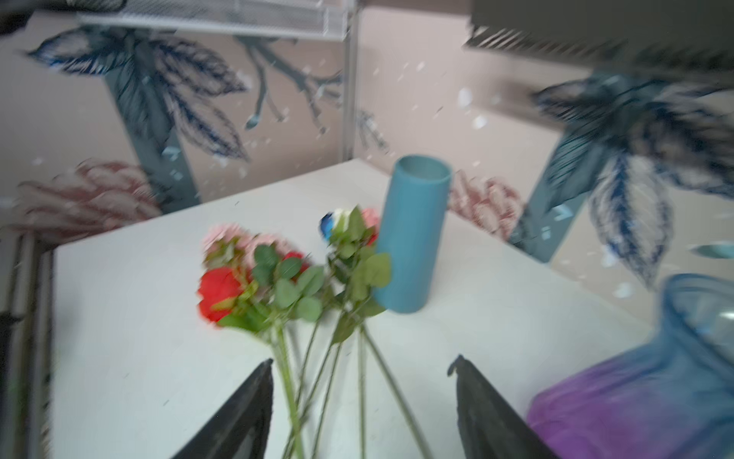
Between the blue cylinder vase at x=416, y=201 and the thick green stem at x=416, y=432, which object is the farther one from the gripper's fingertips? thick green stem
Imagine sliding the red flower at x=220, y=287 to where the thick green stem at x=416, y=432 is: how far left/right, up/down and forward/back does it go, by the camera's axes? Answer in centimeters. right by 25.8, down by 13.7 and back by 6.7
